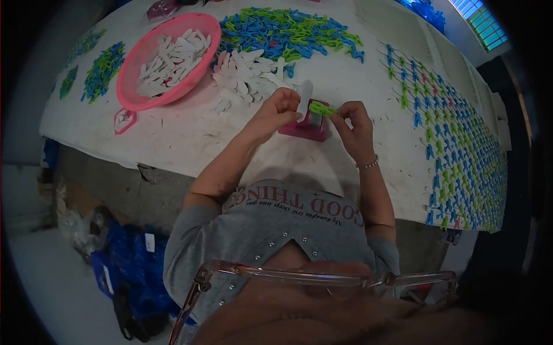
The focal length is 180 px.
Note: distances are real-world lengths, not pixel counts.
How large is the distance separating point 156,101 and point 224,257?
15.36 inches

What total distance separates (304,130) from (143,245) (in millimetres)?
1309

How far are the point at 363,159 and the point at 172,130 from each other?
0.480 m

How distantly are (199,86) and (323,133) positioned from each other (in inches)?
14.32

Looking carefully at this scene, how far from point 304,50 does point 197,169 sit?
45.0 centimetres

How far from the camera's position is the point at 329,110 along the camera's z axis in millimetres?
296

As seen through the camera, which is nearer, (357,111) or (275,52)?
(357,111)

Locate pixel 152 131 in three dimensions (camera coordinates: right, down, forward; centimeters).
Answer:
(-36.5, -13.9, 43.2)

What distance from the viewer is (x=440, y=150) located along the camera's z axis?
1.334 ft

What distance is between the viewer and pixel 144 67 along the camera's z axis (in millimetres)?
387

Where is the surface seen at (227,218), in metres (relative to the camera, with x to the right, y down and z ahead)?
(-0.070, 0.063, 0.262)

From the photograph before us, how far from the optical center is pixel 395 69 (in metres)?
0.417

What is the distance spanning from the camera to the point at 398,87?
420mm

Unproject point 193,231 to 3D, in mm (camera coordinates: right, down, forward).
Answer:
(-114, 78, 229)

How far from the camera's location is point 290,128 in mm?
398

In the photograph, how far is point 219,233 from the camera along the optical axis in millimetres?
234

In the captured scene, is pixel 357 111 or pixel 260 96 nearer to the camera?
pixel 357 111

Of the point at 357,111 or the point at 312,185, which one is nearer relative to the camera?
the point at 357,111

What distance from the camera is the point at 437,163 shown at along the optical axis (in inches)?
16.15

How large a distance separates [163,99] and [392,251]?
59.4 cm

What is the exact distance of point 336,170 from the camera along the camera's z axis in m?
0.432
